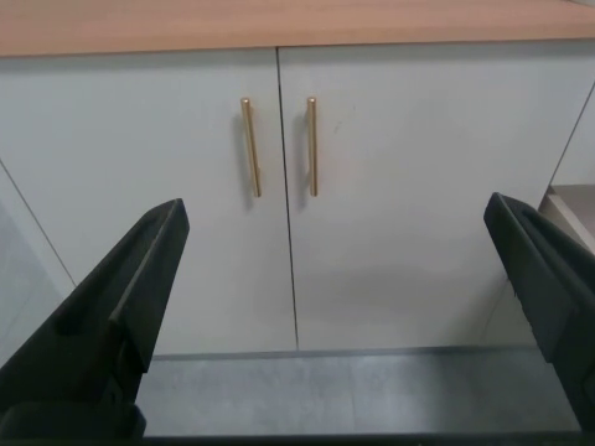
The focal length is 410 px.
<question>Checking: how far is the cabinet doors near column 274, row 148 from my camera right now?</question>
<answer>549 mm.</answer>
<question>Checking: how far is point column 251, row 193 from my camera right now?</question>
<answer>600 mm.</answer>
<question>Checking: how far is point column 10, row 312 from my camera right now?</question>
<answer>633 mm.</answer>
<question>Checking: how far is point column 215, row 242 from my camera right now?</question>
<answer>664 mm.</answer>
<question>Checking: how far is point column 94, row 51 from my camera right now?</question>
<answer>462 mm.</answer>
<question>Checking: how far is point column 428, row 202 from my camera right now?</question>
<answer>615 mm.</answer>
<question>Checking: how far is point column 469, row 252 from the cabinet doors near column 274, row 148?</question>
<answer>386 mm.</answer>
